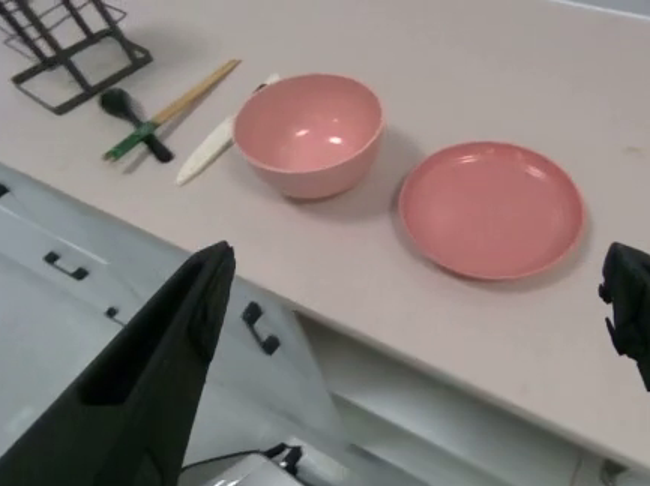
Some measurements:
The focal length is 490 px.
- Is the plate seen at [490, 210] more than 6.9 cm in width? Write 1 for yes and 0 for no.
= 1
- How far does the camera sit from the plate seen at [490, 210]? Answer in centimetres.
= 48.2
